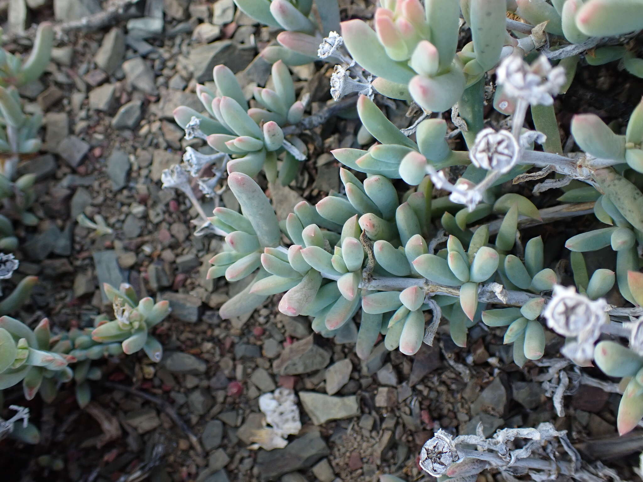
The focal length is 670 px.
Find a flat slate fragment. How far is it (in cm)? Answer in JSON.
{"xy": [328, 407], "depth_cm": 19.2}
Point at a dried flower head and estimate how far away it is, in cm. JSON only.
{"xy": [530, 79], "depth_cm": 11.1}
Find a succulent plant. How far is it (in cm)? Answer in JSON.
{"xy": [250, 123], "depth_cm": 17.5}
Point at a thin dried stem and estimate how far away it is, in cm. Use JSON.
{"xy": [164, 409], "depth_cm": 20.3}
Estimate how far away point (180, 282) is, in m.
0.212
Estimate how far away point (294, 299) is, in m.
0.154
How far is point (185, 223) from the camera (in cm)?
21.6
